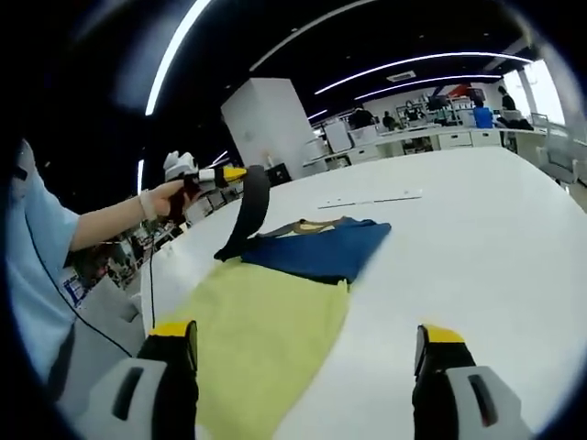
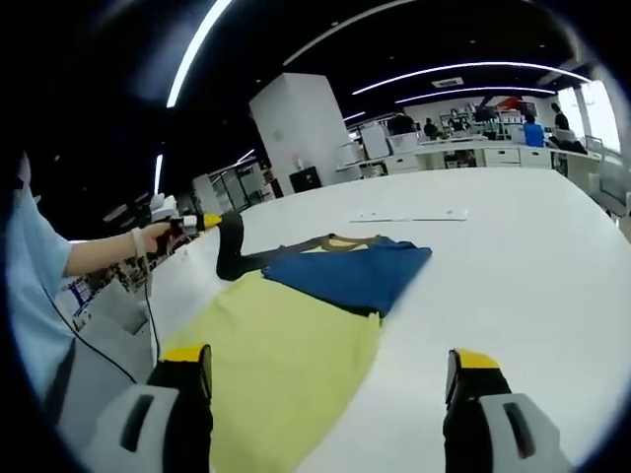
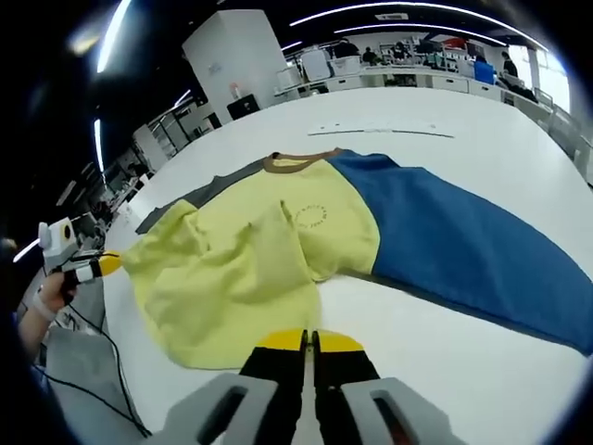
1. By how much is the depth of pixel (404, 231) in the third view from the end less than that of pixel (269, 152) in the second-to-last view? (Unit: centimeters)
289.9 centimeters
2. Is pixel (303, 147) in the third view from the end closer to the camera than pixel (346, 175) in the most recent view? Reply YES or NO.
NO
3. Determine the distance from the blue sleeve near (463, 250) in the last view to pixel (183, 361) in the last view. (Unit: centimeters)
25.6 centimeters
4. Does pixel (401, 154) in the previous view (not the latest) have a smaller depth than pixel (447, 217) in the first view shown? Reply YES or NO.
NO
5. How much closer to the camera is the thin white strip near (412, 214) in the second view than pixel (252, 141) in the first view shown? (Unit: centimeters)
248.9 centimeters
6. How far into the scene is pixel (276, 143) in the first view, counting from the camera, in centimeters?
267.4 centimeters
